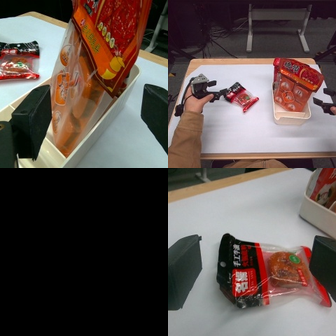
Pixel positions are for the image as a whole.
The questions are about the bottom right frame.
Out of point [210, 246] and point [284, 318], the one further from the camera is point [210, 246].
Point [322, 231] is at a depth of 324 millimetres.
From where the picture was taken, point [260, 235] is about 285 millimetres away.
From where the picture was taken, point [321, 178] is about 276 millimetres away.
Point [275, 185] appears at a camera distance of 443 millimetres.
Measured from the camera, point [217, 219] is 296 millimetres away.
